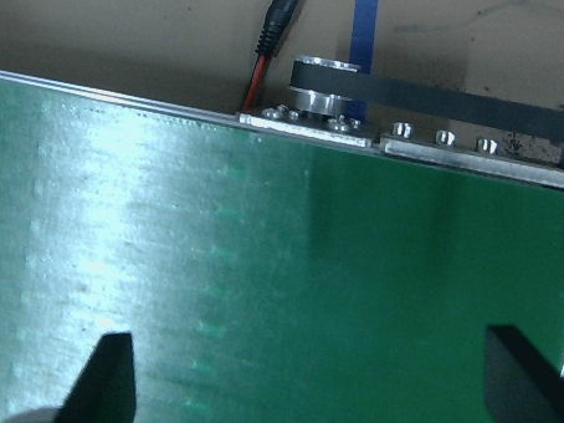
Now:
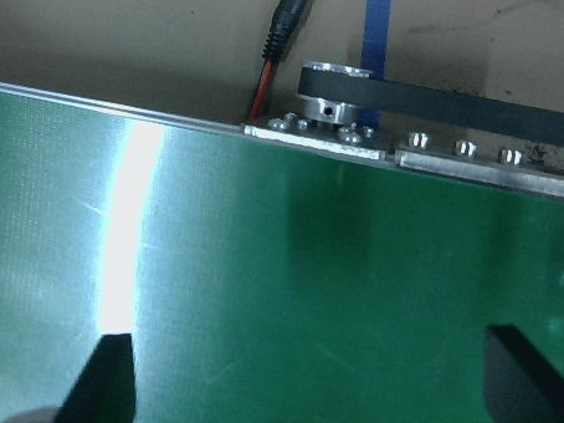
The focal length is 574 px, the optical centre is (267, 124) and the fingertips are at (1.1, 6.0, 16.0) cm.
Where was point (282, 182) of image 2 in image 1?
[275, 169]
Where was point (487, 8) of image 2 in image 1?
[468, 9]
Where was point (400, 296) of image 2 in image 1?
[385, 279]
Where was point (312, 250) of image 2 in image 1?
[302, 234]
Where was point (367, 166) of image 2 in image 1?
[353, 154]
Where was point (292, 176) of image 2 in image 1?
[284, 163]
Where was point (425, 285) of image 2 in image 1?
[408, 267]
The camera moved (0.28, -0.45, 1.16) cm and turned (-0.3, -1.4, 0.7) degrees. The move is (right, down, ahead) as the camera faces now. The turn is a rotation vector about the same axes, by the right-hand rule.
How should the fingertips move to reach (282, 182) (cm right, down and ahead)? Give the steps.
In image 1: (275, 169)
Lens distortion: small
Without the rotation = (275, 169) rotated by (0.3, 1.4, -0.7) degrees = (290, 166)
Shift in y = 166 - 182 = -16 px
Pixels from centre = 166 - 124 = 42 px
Depth = (focal length * move down - pixels from centre * move ahead) / shift = (574 * (-0.45) - 42 * 1.16) / (-16) = (-258.3 - 48.72) / (-16) = -307.02 / (-16) = 19.2 cm
Right of the camera = (x - centre x) * depth / focal length = (282 - 267) * 19.2 / 574 = 0.5 cm
Down from the camera = (y - centre y) * depth / focal length = (182 - 124) * 19.2 / 574 = 1.9 cm
Offset = (right, down, depth) - fingertips = (0.5, 1.9, 19.2) - (1.1, 6.0, 16.0) = (-0.6, -4.1, 3.2) cm
Between the fingers? no
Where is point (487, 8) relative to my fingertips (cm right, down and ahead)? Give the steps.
In image 1: (468, 9)
Lens distortion: small
Without the rotation = (468, 9) rotated by (0.3, 1.4, -0.7) degrees = (483, 2)
Shift in y = 2 - 8 = -6 px, too small to triangulate
Estimated depth ≈ 23.5 cm
Right of the camera = (x - centre x) * depth / focal length = (487 - 267) * 23.5 / 574 = 9.0 cm
Down from the camera = (y - centre y) * depth / focal length = (8 - 124) * 23.5 / 574 = -4.7 cm
Offset = (right, down, depth) - fingertips = (9.0, -4.7, 23.5) - (1.1, 6.0, 16.0) = (7.9, -10.7, 7.5) cm
Between the fingers? no
